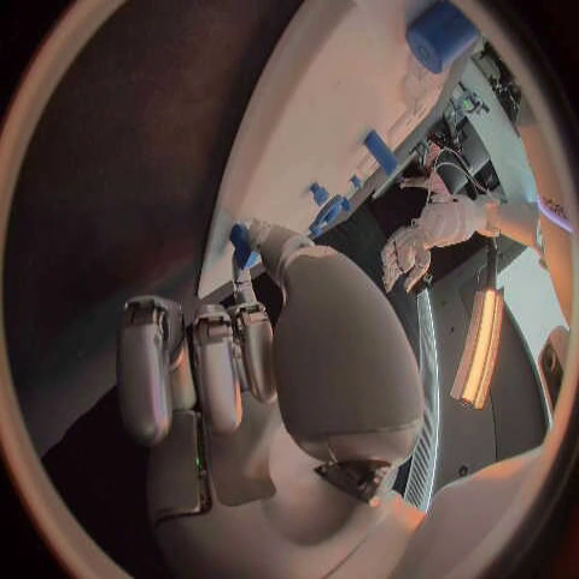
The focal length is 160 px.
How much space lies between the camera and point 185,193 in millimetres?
71

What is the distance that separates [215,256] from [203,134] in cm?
8.9

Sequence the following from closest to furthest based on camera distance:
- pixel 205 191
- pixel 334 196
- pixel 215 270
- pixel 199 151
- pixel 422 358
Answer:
1. pixel 199 151
2. pixel 205 191
3. pixel 215 270
4. pixel 334 196
5. pixel 422 358

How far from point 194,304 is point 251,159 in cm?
17.3

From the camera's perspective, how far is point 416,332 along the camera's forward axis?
1.52 meters

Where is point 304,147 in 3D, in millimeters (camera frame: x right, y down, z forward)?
(11, -67, 82)

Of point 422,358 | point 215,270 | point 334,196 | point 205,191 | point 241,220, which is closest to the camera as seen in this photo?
point 205,191

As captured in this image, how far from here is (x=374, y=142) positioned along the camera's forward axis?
0.370 feet

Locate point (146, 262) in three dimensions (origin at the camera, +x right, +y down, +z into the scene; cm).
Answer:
(-8.9, -1.4, 8.1)

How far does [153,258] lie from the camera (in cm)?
8.5

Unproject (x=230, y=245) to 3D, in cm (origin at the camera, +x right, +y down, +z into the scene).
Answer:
(-4.9, -3.2, 14.0)

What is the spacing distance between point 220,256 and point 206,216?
0.150ft

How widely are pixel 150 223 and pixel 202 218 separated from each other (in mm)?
36

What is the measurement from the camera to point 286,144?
0.233ft

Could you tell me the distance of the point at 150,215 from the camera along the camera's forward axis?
0.06 meters

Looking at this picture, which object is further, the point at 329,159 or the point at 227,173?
the point at 329,159

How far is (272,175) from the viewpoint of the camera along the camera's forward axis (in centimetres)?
8.6

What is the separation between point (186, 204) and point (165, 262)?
42mm

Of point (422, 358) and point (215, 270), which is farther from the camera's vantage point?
point (422, 358)

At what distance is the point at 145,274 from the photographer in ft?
0.28

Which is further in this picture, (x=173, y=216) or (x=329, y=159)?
(x=329, y=159)

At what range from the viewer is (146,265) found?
0.272 feet
